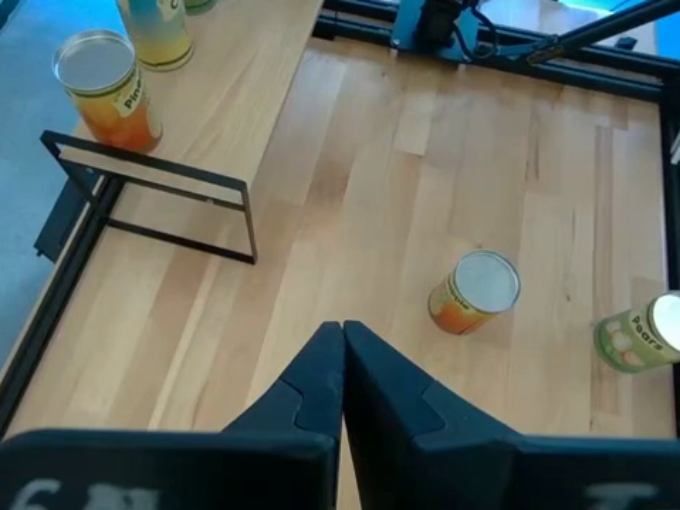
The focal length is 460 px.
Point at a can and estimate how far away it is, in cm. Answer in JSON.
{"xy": [479, 290], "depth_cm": 46.5}
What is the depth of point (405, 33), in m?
0.701
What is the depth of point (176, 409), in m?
0.507
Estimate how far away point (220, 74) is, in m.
0.506
